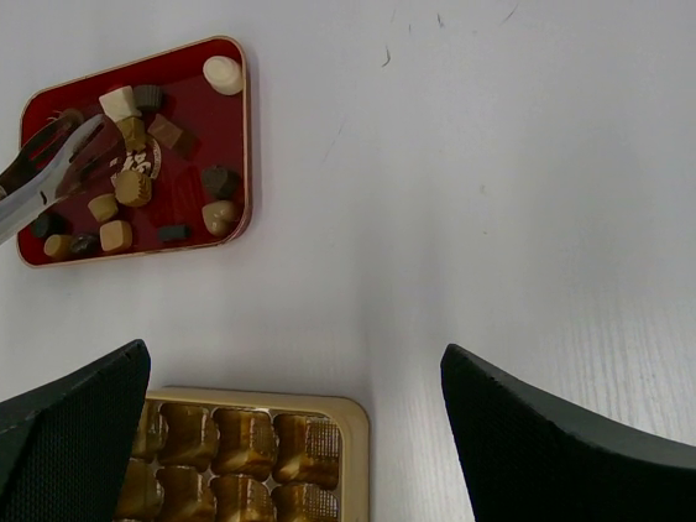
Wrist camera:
- Is there more horizontal room between the red tray at (214, 116) and the left edge of the photo than between it and the right edge?
- No
- Which side edge of the image, left or right, would the red tray at (214, 116) reach if pushed sideways along the longest route out?
- Right
